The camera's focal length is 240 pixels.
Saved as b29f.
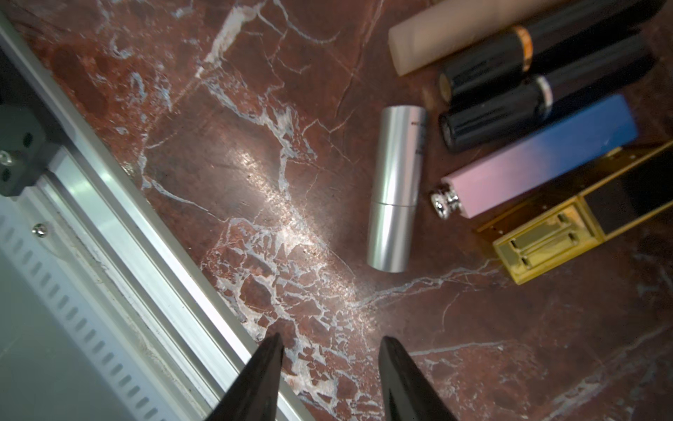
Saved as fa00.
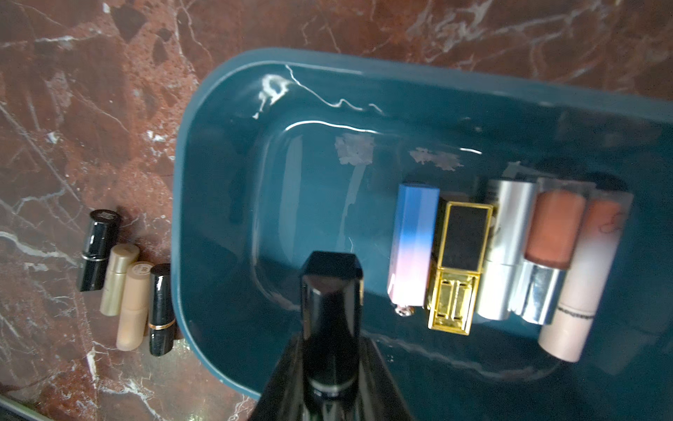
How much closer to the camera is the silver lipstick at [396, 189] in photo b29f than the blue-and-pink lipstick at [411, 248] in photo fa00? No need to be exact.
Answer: 0.03 m
